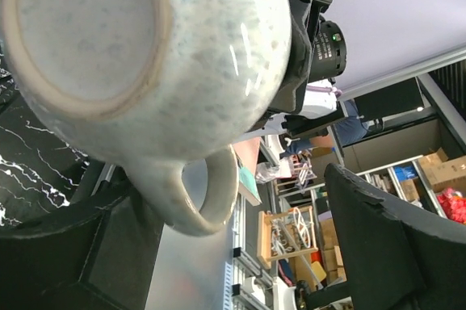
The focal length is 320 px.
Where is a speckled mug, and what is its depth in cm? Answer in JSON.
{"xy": [145, 36], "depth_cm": 8.0}
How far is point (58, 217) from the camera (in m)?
0.079
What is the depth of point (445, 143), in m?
3.958
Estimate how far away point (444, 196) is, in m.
3.397
